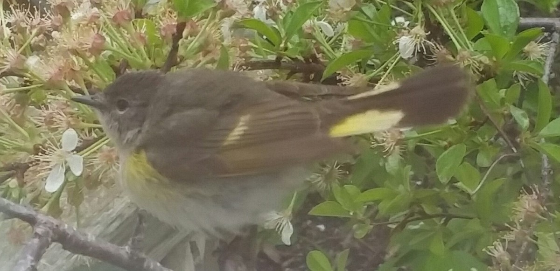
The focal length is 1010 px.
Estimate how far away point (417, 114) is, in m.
0.29
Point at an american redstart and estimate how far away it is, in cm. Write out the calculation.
Location: (246, 135)
Endpoints: (120, 155), (467, 99)
Apparent size = √((467 - 120)² + (155 - 99)²) = 351 px
True size ≈ 10.9 cm
Depth = focal length · true size / apparent size = 1010 · 10.9 / 351 = 31.4 cm
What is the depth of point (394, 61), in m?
0.30
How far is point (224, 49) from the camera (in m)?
0.29
